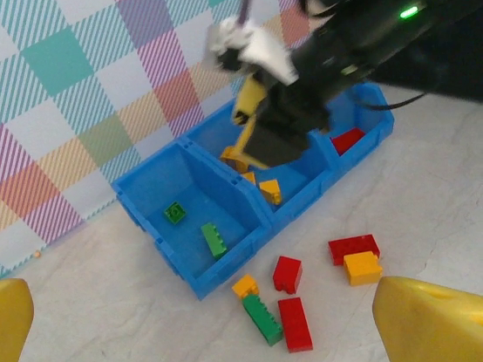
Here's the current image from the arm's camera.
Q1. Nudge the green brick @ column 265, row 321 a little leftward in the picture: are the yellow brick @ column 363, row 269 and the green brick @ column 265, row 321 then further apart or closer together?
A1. Further apart

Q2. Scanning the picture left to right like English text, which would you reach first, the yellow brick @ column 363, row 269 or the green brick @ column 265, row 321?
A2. The green brick

